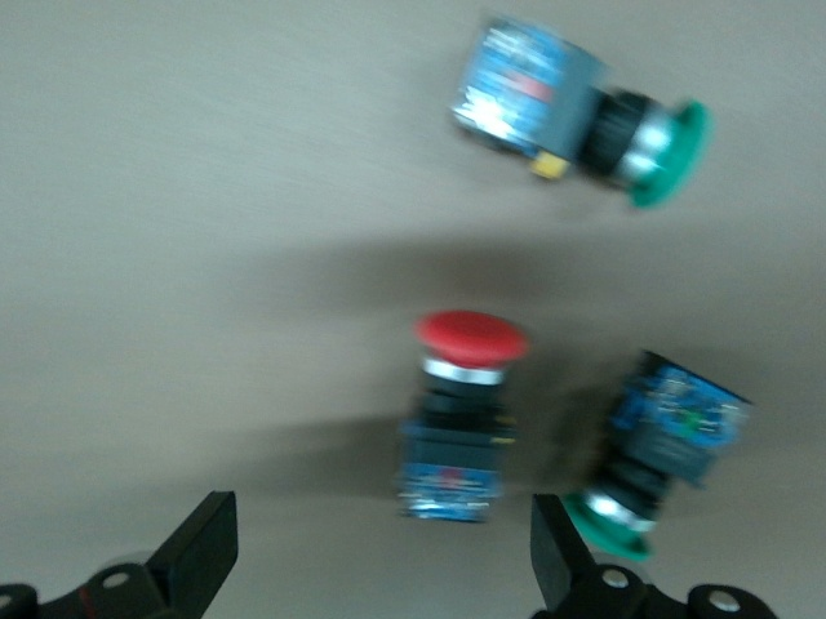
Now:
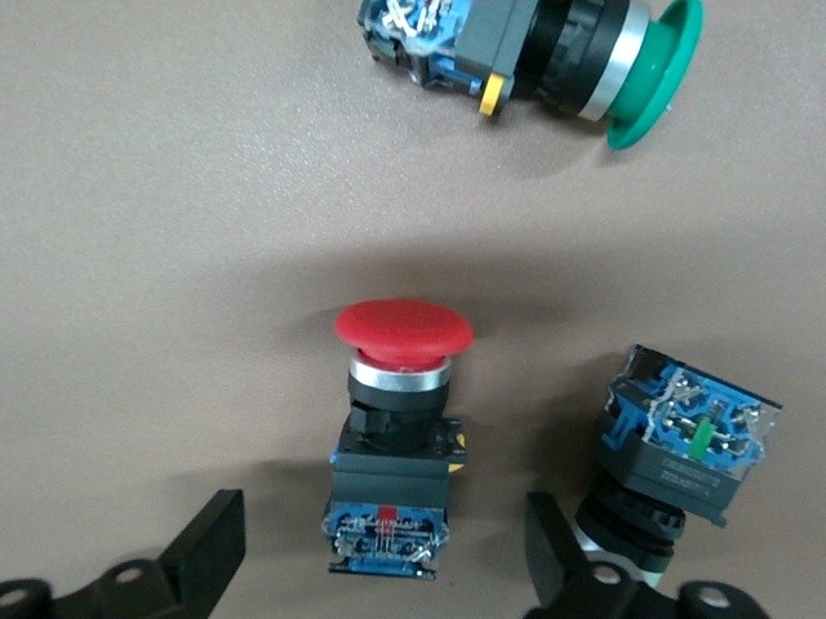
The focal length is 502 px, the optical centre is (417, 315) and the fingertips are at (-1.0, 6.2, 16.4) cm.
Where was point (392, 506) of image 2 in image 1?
[456, 467]
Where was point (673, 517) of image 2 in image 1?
[664, 481]
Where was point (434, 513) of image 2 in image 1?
[489, 474]
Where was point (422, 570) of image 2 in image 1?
[475, 516]
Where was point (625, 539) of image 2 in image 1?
[625, 494]
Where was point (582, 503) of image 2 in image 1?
[594, 466]
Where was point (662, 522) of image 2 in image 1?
[656, 484]
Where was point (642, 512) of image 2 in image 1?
[639, 476]
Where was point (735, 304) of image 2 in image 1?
[724, 323]
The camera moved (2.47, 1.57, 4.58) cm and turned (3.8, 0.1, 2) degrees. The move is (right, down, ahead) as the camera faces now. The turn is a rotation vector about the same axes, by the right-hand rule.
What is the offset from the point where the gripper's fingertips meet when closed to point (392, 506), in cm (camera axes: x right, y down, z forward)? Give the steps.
Same point in image 1: (456, 467)
Lens distortion: small
Without the rotation = (456, 467) rotated by (-3.8, -0.1, -2) degrees = (462, 503)
Shift in x = 462 - 392 = 70 px
Pixels from centre = 462 - 417 = 45 px
Depth = (focal length * move right - pixels from centre * move ahead) / shift = (502 * 2.47 - 45 * 4.58) / 70 = (1239.94 - 206.1) / 70 = 1033.84 / 70 = 14.8 cm
Right of the camera = (x - centre x) * depth / focal length = (392 - 417) * 14.8 / 502 = -0.7 cm
Down from the camera = (y - centre y) * depth / focal length = (506 - 315) * 14.8 / 502 = 5.6 cm
From the fingertips = (right, down, depth) - fingertips = (-0.7, 5.6, 14.8) - (-1.0, 6.2, 16.4) = (0.3, -0.6, -1.6) cm
Would the fingertips close on that exact spot? yes
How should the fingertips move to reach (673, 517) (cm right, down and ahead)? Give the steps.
Same point in image 1: (664, 481)
Lens distortion: small
Without the rotation = (664, 481) rotated by (-3.8, -0.1, -2) degrees = (675, 510)
Shift in y = 510 - 517 = -7 px, too small to triangulate
Estimated depth: about 14.6 cm
Right of the camera = (x - centre x) * depth / focal length = (673 - 417) * 14.6 / 502 = 7.4 cm
Down from the camera = (y - centre y) * depth / focal length = (517 - 315) * 14.6 / 502 = 5.9 cm
From the fingertips = (right, down, depth) - fingertips = (7.4, 5.9, 14.6) - (-1.0, 6.2, 16.4) = (8.4, -0.3, -1.8) cm
Would the fingertips close on that exact spot? no
